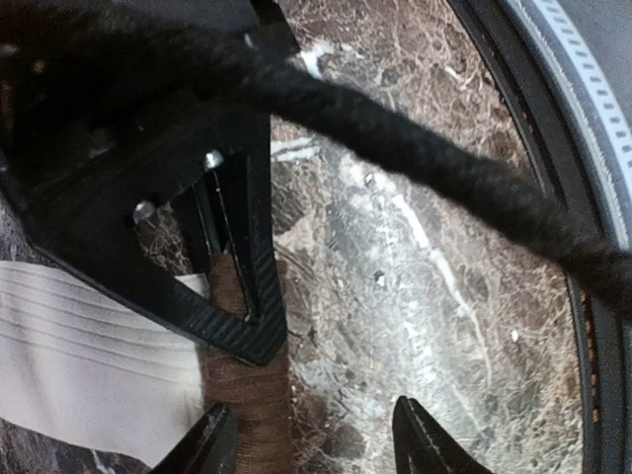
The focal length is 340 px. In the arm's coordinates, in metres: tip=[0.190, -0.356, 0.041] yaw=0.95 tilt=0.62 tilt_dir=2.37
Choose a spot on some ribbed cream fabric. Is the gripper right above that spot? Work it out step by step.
Ribbed cream fabric: at (97, 377)
Spot straight below the gripper: (308, 395)
Offset right in the picture ≈ -0.086 m
Offset up in the picture ≈ 0.002 m
Picture right, in the arm's axes = (cos(yaw), sin(yaw)) = (cos(0.95), sin(0.95)) = (0.582, 0.813)
Picture up, in the arm's axes = (-sin(yaw), cos(yaw)) = (-0.813, 0.582)
Move = offset right × picture right + offset up × picture up = -0.086 × (0.582, 0.813) + 0.002 × (-0.813, 0.582) = (-0.052, -0.069) m
Goal = tip + move = (0.190, -0.356) + (-0.052, -0.069) = (0.138, -0.425) m
Length of the move = √((-0.052)² + (-0.069)²) = 0.086 m
Lined up (within 0.02 m)? 0.086 ≥ 0.02, so no
